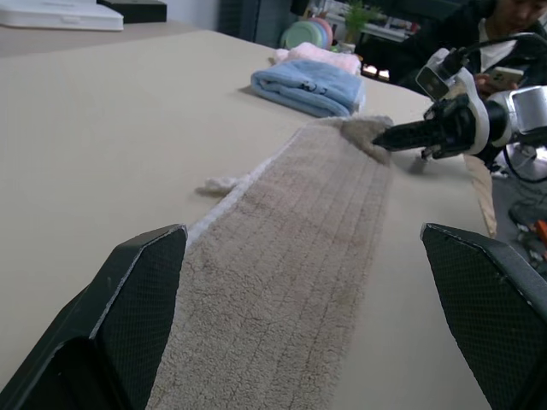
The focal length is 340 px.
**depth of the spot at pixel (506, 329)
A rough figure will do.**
7cm

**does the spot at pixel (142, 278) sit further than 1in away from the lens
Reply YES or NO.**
YES

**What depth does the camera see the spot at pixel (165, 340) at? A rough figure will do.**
8cm

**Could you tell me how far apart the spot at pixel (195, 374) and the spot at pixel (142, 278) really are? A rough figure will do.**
9cm

